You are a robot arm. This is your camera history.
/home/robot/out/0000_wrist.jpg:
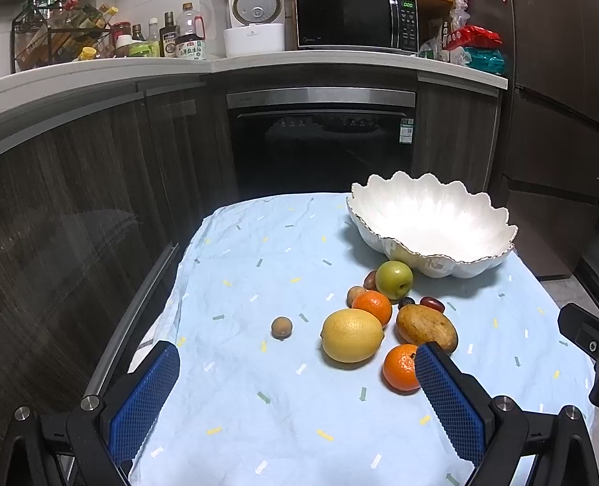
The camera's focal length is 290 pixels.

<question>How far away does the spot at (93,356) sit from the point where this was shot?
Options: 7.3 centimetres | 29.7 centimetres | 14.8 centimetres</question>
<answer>29.7 centimetres</answer>
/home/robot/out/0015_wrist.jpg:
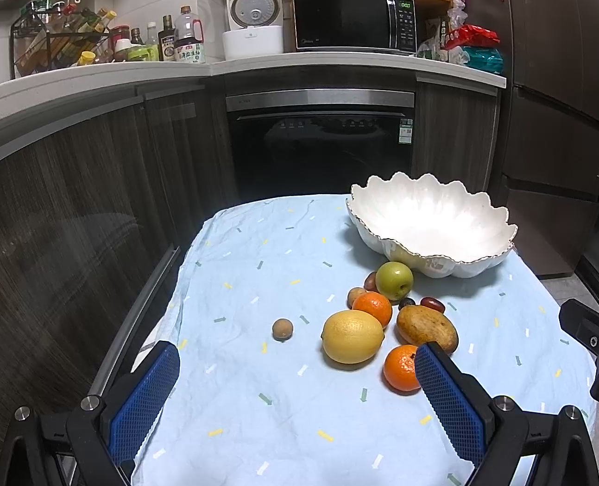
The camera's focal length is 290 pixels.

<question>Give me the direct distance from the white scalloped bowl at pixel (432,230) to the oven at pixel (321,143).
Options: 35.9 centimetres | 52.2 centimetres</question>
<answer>52.2 centimetres</answer>
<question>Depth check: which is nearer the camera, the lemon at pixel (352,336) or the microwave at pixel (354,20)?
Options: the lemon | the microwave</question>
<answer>the lemon</answer>
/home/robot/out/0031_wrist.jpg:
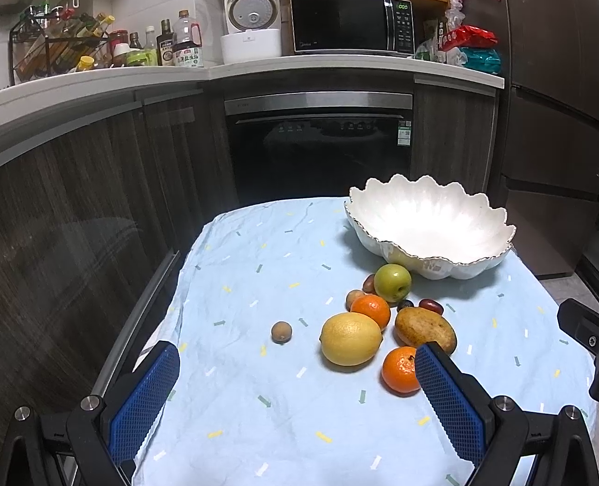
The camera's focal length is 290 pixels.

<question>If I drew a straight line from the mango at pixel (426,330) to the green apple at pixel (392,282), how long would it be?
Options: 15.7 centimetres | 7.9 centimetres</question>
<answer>7.9 centimetres</answer>
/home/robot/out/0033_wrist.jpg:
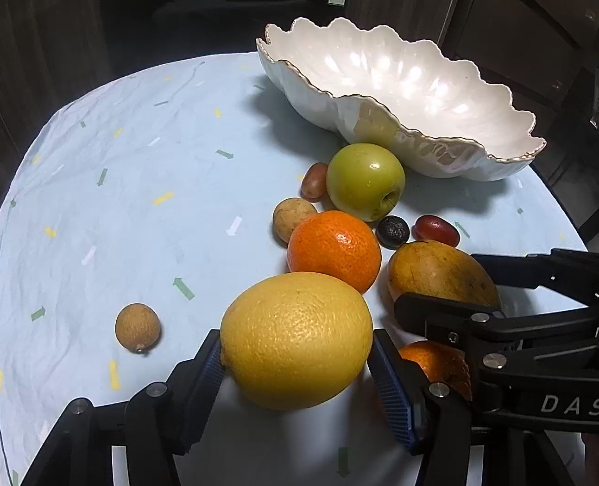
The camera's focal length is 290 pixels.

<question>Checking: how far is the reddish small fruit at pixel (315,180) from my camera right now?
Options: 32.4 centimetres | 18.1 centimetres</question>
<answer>18.1 centimetres</answer>
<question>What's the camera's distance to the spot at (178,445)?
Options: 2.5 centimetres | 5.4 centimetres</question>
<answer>5.4 centimetres</answer>
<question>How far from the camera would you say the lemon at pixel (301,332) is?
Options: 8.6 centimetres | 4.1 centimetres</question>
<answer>8.6 centimetres</answer>
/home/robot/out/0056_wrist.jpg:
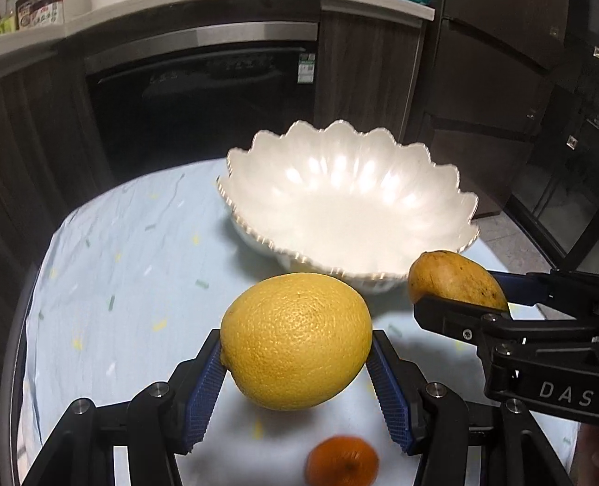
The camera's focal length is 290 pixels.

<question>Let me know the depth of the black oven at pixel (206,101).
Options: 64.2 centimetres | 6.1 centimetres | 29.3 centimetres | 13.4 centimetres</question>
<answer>64.2 centimetres</answer>
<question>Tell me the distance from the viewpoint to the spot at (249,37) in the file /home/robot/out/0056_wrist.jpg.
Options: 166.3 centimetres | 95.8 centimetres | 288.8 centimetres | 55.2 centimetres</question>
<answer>55.2 centimetres</answer>
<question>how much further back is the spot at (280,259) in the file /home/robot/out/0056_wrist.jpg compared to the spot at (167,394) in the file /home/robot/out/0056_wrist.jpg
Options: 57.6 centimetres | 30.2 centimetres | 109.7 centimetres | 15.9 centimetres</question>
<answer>15.9 centimetres</answer>
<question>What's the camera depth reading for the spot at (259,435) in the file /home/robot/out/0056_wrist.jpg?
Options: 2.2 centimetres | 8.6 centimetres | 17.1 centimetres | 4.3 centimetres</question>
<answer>17.1 centimetres</answer>
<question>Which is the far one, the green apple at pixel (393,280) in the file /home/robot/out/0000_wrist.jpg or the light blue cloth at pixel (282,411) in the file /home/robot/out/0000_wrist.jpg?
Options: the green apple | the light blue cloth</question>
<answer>the green apple</answer>
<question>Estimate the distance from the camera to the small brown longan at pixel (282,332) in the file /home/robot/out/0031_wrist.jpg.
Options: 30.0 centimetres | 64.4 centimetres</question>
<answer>30.0 centimetres</answer>
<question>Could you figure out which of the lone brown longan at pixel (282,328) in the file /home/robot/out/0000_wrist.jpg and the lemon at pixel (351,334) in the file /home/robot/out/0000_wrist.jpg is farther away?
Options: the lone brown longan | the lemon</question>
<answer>the lone brown longan</answer>
